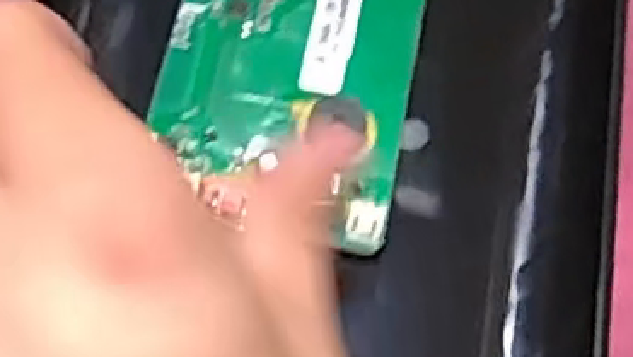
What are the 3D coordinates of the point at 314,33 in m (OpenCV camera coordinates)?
(-0.001, -0.037, 0.255)

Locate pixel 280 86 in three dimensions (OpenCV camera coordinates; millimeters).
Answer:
(-9, -23, 247)

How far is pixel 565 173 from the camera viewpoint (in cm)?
24.0

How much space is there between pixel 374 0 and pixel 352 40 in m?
0.013

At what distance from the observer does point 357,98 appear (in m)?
0.247

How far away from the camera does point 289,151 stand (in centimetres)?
23.9

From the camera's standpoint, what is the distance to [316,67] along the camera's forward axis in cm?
25.0

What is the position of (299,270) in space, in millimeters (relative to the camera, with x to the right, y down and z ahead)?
(-3, 16, 176)

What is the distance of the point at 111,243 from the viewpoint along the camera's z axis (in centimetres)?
12.4

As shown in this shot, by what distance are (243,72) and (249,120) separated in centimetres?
1.4

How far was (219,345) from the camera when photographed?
0.422 feet

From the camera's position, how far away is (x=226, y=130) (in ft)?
0.789

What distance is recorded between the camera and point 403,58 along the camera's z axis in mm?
253

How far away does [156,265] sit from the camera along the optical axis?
126 millimetres
